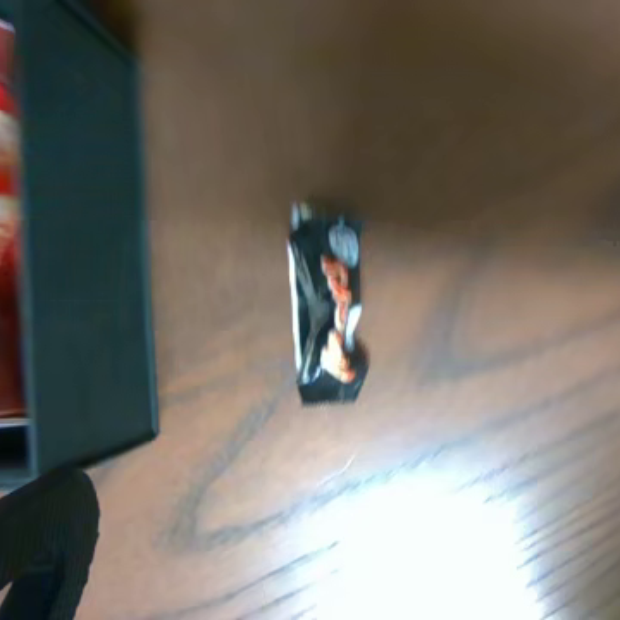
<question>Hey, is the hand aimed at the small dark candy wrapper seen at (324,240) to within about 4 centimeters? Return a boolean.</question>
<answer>True</answer>
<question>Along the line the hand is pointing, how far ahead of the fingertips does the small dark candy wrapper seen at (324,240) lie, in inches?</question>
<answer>That'd be 6.0 inches.</answer>
